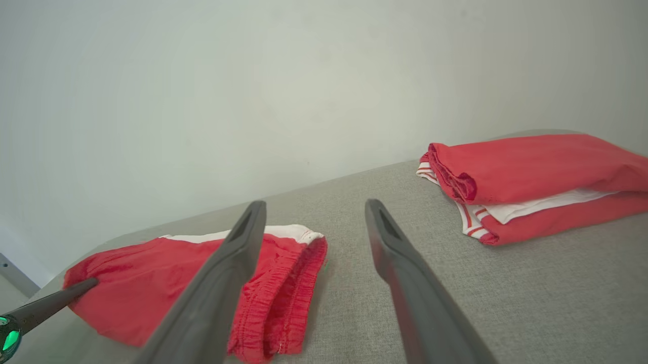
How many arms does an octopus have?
An octopus has eight arms.
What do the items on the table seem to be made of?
Soft fabric
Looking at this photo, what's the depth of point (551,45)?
462 mm
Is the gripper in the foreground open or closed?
The gripper is open, with a gap between its two fingers.
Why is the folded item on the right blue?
It isn't blue; the folded item on the right is red with some white.
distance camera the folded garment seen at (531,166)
249 mm
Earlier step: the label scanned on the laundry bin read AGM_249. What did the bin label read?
AGM_249
